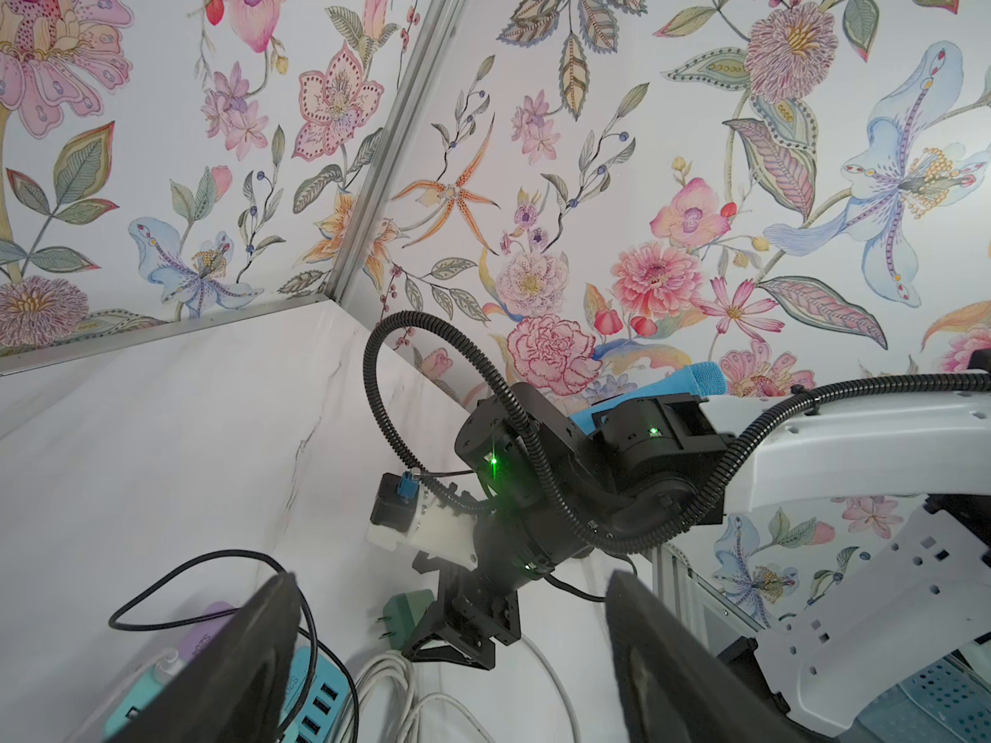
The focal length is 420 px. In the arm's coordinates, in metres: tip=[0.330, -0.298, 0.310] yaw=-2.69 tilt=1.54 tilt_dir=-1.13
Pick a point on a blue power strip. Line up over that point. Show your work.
Blue power strip: at (330, 708)
Spot straight below the gripper: below the picture
Error right in the picture ≈ 0.039 m
Error up in the picture ≈ 0.091 m
Picture right, in the arm's axes = (cos(yaw), sin(yaw)) = (cos(-2.69), sin(-2.69)) = (-0.900, -0.436)
Picture up, in the arm's axes = (-sin(yaw), cos(yaw)) = (0.436, -0.900)
Move = error right × picture right + error up × picture up = 0.039 × (-0.900, -0.436) + 0.091 × (0.436, -0.900) = (0.005, -0.099) m
Target = tip + move = (0.330, -0.298) + (0.005, -0.099) = (0.335, -0.397) m
Distance to move = √(0.005² + (-0.099)²) = 0.099 m
Lined up already (within 0.02 m)? 0.099 ≥ 0.02, so no
